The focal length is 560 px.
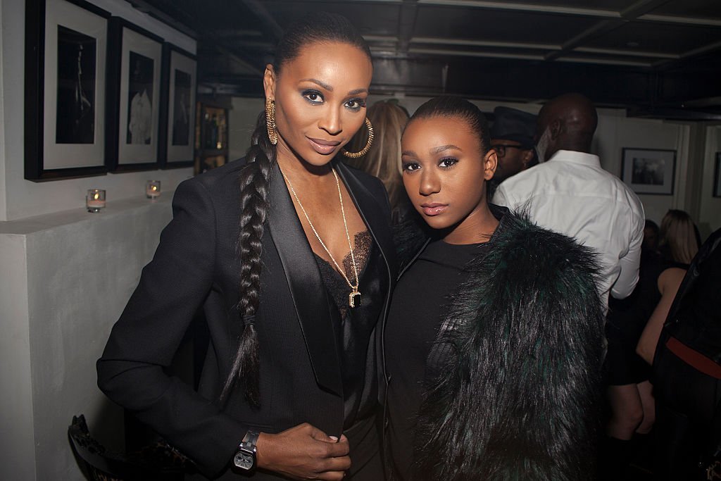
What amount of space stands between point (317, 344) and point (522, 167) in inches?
108

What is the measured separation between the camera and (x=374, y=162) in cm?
237

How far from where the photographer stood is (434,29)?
4184mm

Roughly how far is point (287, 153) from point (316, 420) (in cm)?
63

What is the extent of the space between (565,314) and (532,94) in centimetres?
438

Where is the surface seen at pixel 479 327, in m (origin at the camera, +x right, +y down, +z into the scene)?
(0.27, 0.19, 1.25)

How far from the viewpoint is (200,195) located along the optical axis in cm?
116

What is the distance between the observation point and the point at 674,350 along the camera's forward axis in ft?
7.11

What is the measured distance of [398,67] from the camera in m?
5.11

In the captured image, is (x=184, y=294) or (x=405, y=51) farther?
(x=405, y=51)

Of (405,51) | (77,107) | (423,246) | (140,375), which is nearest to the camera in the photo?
(140,375)

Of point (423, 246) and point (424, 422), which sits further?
point (423, 246)

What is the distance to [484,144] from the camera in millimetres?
1498

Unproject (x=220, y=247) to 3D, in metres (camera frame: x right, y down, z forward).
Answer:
(-0.29, 0.01, 1.16)

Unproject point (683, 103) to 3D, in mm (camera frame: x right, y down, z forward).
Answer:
(2976, -1259, 5121)

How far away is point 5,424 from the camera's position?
1.63 meters

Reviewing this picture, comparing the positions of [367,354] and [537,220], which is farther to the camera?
[537,220]

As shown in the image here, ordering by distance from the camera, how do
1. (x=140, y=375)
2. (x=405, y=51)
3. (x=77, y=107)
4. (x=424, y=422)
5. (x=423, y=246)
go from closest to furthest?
(x=140, y=375), (x=424, y=422), (x=423, y=246), (x=77, y=107), (x=405, y=51)

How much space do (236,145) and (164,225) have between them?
11.6 feet

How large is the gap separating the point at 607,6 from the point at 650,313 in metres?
1.83

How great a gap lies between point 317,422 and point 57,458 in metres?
1.08

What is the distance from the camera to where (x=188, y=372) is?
3463 mm

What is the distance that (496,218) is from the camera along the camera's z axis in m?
1.55
